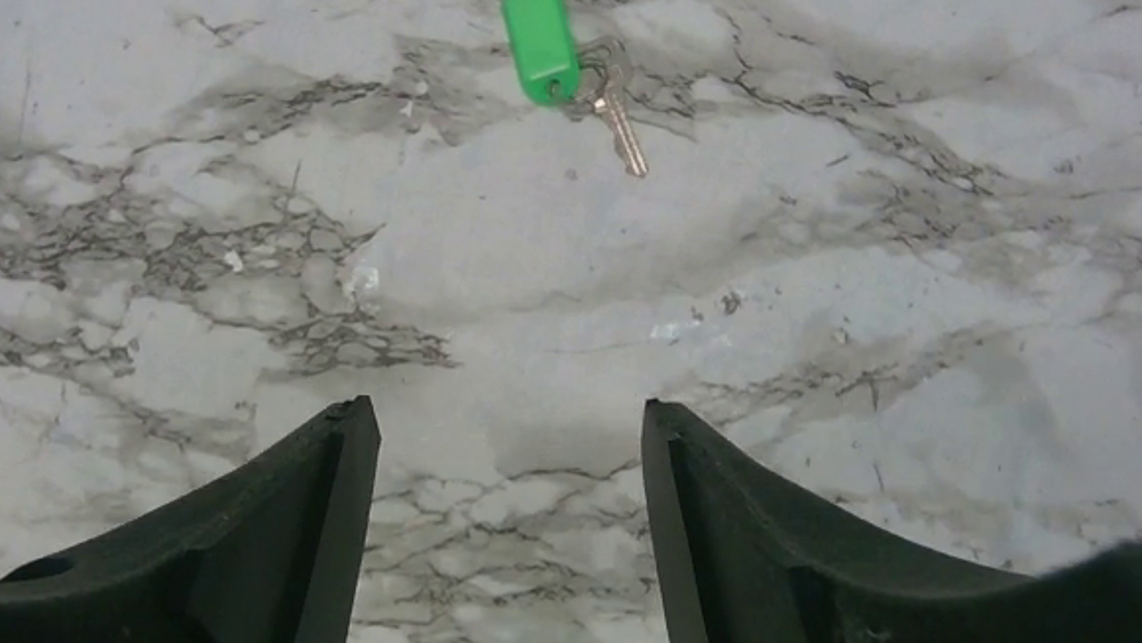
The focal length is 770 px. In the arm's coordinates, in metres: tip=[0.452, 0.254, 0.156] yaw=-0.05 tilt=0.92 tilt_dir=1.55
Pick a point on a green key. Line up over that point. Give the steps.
Green key: pixel (537, 20)
Spot straight below the gripper: (538, 393)
Gap right in the image ≈ 0.002 m
Gap up in the image ≈ 0.136 m
Image right, in the arm's axes = (cos(yaw), sin(yaw)) = (cos(-0.05), sin(-0.05)) = (0.999, -0.050)
Image up, in the arm's axes = (-sin(yaw), cos(yaw)) = (0.050, 0.999)
Move = gap right × image right + gap up × image up = 0.002 × (0.999, -0.050) + 0.136 × (0.050, 0.999) = (0.009, 0.136) m
New position = tip + move = (0.452, 0.254) + (0.009, 0.136) = (0.461, 0.390) m
Distance to move = √(0.009² + 0.136²) = 0.136 m
Lined up to begin with (within 0.02 m)? 0.136 ≥ 0.02, so no
